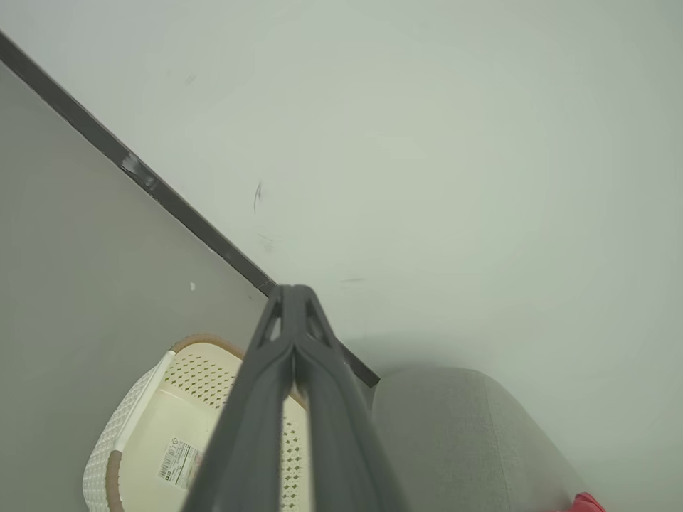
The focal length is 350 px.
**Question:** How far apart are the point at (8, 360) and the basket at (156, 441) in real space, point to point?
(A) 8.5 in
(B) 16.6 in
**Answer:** (A)

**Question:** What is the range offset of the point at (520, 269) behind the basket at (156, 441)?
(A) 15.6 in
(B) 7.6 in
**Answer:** (B)

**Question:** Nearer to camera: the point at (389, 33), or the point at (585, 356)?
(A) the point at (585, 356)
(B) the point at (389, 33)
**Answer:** (B)

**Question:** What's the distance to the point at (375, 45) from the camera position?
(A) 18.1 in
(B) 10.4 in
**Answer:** (A)

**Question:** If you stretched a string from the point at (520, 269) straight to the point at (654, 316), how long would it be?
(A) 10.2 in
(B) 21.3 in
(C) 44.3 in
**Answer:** (A)

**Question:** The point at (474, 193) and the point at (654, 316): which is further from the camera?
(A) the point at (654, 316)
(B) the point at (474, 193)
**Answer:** (A)

